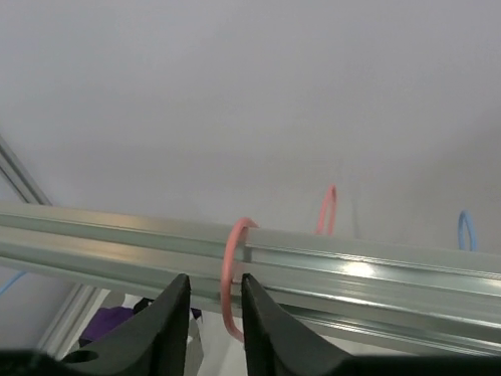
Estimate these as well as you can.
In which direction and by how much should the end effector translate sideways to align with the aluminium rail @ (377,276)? right: 5.8 centimetres
